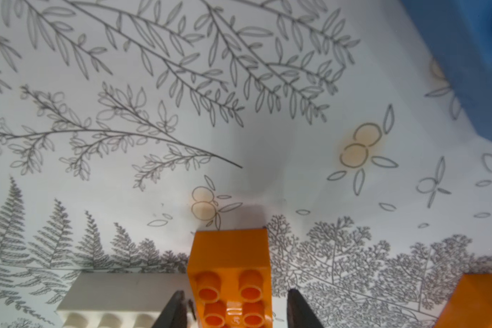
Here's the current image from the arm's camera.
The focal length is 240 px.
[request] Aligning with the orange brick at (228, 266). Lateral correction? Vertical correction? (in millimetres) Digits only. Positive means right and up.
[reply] [-2, 17]
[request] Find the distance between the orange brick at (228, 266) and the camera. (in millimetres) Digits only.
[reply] 89
